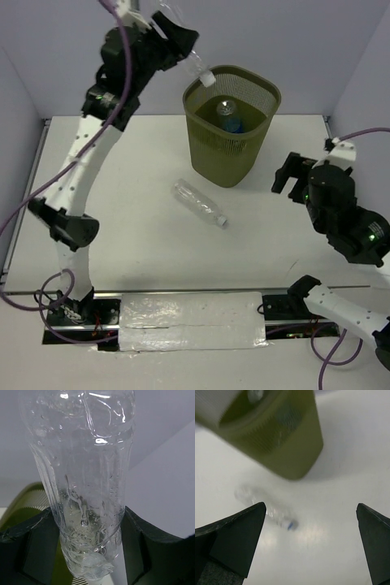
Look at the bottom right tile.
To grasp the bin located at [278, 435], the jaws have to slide left.
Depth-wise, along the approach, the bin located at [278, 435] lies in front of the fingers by 19.2 centimetres.
